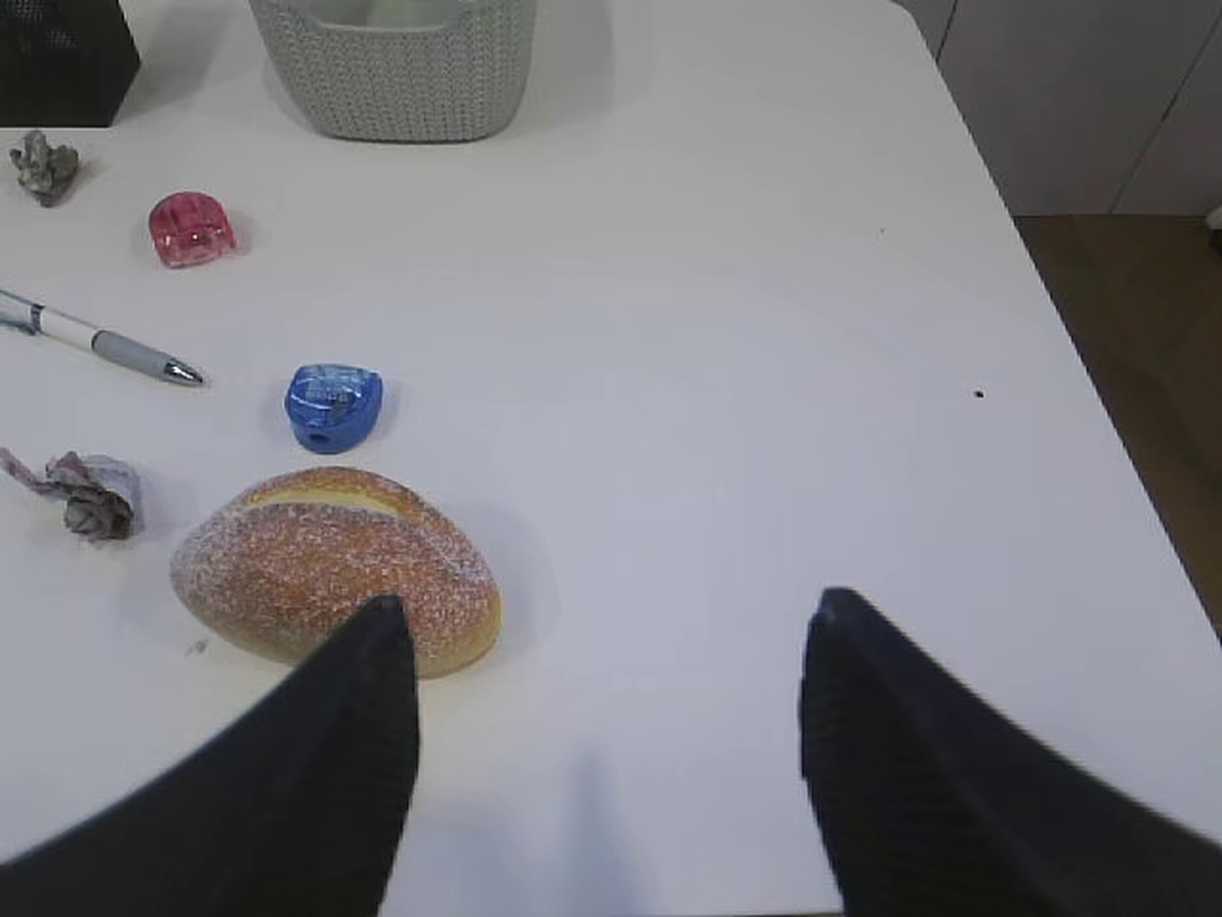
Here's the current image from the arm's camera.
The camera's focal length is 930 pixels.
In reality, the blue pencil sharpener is 3.7 cm wide.
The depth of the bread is 30.8 cm.
